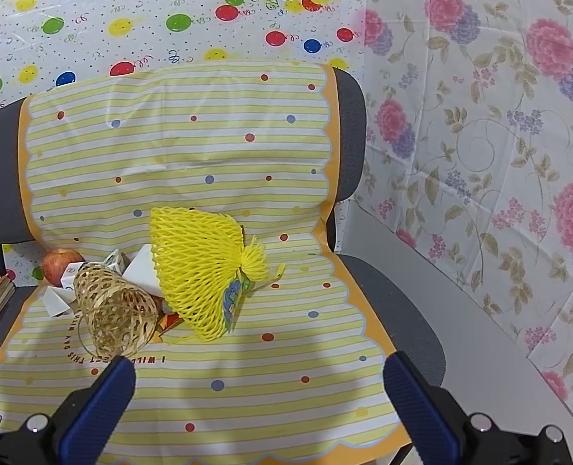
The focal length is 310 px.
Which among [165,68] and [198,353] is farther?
[165,68]

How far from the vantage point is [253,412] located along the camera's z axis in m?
0.281

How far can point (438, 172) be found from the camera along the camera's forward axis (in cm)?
60.8

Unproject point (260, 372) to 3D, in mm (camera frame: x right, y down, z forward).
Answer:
(-29, 163, 331)

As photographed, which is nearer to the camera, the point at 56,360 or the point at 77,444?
the point at 77,444

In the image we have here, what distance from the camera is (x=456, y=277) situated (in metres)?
0.595

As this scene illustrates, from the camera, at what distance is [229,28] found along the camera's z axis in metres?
0.564

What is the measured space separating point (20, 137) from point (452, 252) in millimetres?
890

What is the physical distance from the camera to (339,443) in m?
0.265

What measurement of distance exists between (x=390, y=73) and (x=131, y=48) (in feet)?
1.941

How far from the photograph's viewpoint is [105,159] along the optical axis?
1.405ft

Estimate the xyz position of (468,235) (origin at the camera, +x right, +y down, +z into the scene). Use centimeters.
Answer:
(37.7, -0.5, 55.7)

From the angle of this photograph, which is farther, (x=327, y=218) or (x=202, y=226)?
(x=327, y=218)

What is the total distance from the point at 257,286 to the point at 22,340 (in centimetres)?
39.6

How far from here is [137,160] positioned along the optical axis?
1.469ft

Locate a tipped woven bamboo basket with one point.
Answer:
(114, 313)

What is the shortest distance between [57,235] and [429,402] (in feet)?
1.986

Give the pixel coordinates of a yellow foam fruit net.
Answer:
[196,268]

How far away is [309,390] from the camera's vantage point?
31.3 cm
